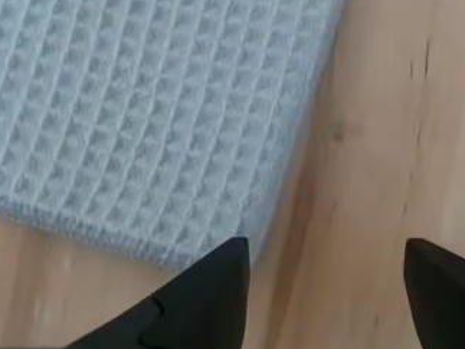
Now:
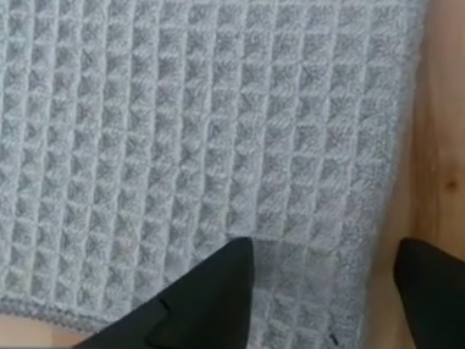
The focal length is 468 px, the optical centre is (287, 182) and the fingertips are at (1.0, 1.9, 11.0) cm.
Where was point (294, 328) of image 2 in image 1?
[206, 229]
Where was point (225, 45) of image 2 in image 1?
[189, 0]
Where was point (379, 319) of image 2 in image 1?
[274, 228]
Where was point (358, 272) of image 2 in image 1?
[270, 188]
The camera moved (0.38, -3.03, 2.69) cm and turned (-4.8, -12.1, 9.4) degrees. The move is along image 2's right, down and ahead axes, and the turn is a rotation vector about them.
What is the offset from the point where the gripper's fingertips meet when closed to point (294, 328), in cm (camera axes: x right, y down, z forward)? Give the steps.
Match in image 1: (206, 229)
Lens distortion: small
Corrected for the turn = (206, 229) rotated by (4.8, 12.1, -9.4) degrees = (311, 194)
Shift in y = 194 - 328 = -134 px
Pixels from centre = 194 - 182 = 12 px
Depth = (focal length · move down - pixels from centre · move ahead) / shift = (468 · (-3.03) - 12 · 2.69) / (-134) = (-1418.04 - 32.28) / (-134) = -1450.32 / (-134) = 10.8 cm
Right of the camera = (x - centre x) · depth / focal length = (294 - 287) · 10.8 / 468 = 0.2 cm
Down from the camera = (y - centre y) · depth / focal length = (328 - 182) · 10.8 / 468 = 3.4 cm
From the fingertips = (right, down, depth) - fingertips = (0.2, 3.4, 10.8) - (1.0, 1.9, 11.0) = (-0.8, 1.5, -0.2) cm
Between the fingers? maybe
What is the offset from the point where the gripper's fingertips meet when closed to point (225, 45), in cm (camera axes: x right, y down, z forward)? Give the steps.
Match in image 1: (189, 0)
Lens distortion: small
Corrected for the turn = (189, 0) rotated by (4.8, 12.1, -9.4) degrees = (256, -30)
Shift in y = -30 - 45 = -75 px
Pixels from centre = -30 - 182 = -212 px
Depth = (focal length · move down - pixels from centre · move ahead) / shift = (468 · (-3.03) - (-212) · 2.69) / (-75) = (-1418.04 - (-570.28)) / (-75) = -847.76 / (-75) = 11.3 cm
Right of the camera = (x - centre x) · depth / focal length = (225 - 287) · 11.3 / 468 = -1.5 cm
Down from the camera = (y - centre y) · depth / focal length = (45 - 182) · 11.3 / 468 = -3.3 cm
From the fingertips = (right, down, depth) - fingertips = (-1.5, -3.3, 11.3) - (1.0, 1.9, 11.0) = (-2.5, -5.2, 0.3) cm
Between the fingers? no
